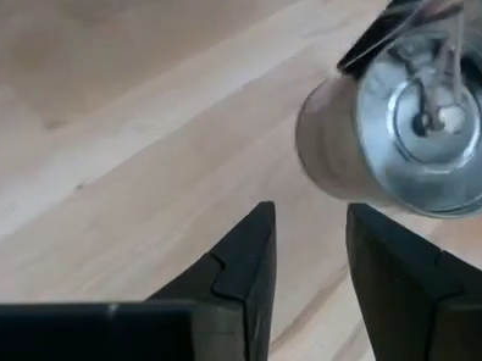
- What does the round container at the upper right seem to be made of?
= Shiny metal.
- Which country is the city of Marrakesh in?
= Marrakesh is in Morocco.
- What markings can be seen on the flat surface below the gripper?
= It has streaky, wood-like grain running diagonally, with a few darker spots.
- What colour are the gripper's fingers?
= The gripper's fingers are black.
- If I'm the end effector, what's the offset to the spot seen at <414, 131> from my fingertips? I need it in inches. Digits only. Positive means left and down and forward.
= (-2, +0, +2)
